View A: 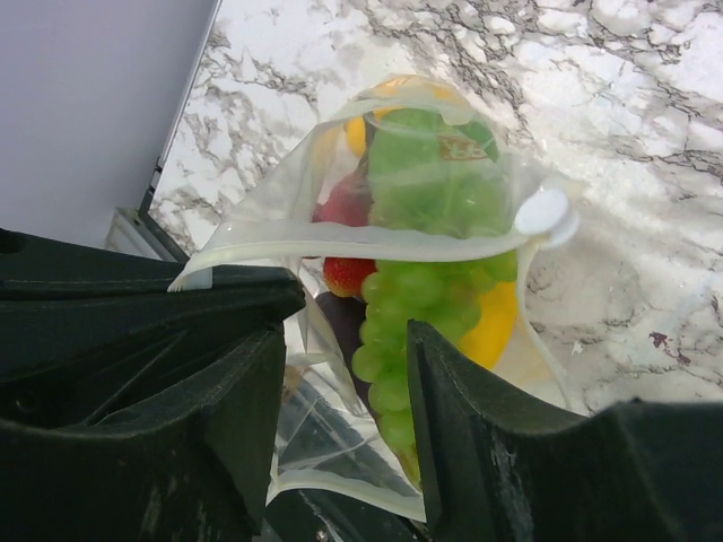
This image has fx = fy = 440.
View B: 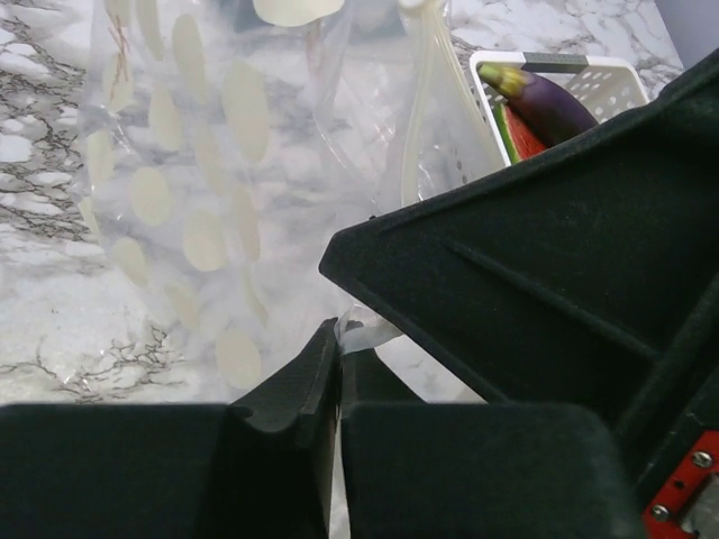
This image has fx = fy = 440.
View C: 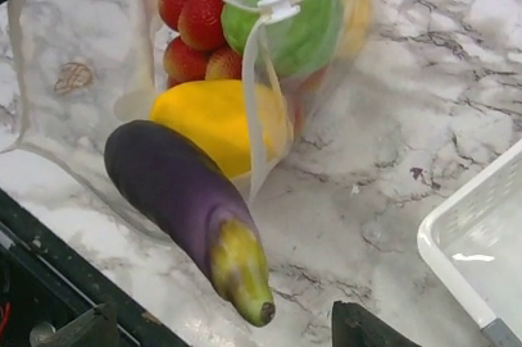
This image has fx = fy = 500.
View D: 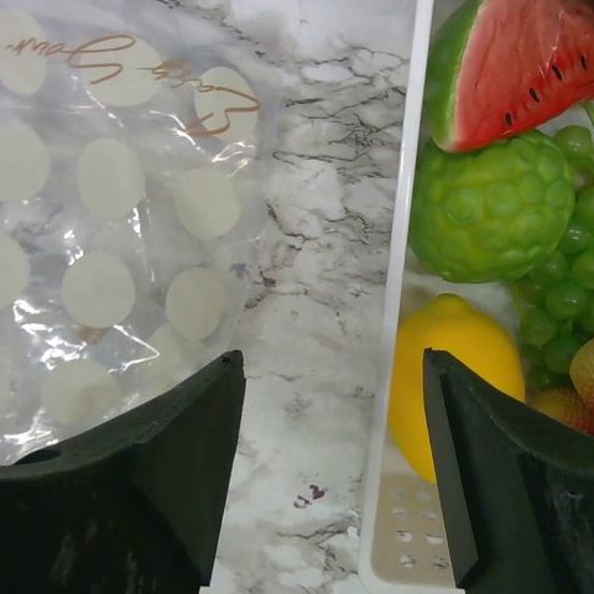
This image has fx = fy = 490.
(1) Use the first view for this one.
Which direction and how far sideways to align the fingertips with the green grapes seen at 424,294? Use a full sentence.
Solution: Relative to the jaws, the side-to-side position of the green grapes seen at 424,294 is 1.2 in right.
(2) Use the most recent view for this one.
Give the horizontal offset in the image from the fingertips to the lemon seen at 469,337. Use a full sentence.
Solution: For the fingers to line up with the lemon seen at 469,337, the hand should shift 2.2 in right.
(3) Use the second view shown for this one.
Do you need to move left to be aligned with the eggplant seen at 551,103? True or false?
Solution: false
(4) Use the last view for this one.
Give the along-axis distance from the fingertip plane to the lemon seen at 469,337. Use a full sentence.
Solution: Along the tool axis, the lemon seen at 469,337 sits beyond the tool tip by 1.6 in.
